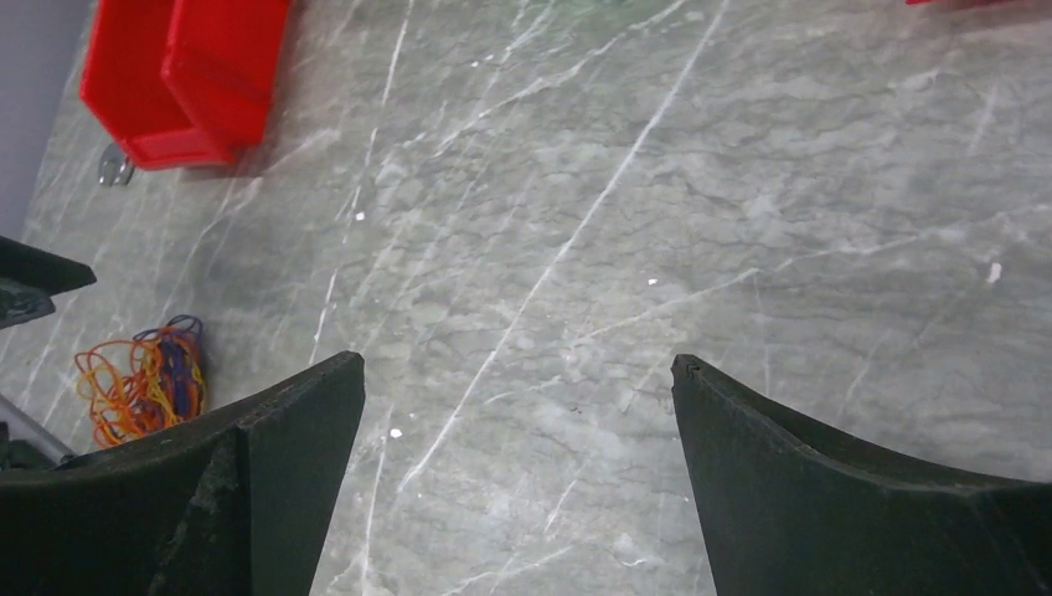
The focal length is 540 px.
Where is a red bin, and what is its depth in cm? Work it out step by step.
Position in the image: (176, 83)
Opposite edges: (81, 84), (272, 84)
Size in the image = 272 - 81 = 191 px
True size ≈ 13.7 cm
Depth = focal length · true size / size in the image = 540 · 13.7 / 191 = 38.7 cm
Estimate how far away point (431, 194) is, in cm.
33.1
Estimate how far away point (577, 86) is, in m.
0.29
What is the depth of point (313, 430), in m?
0.12
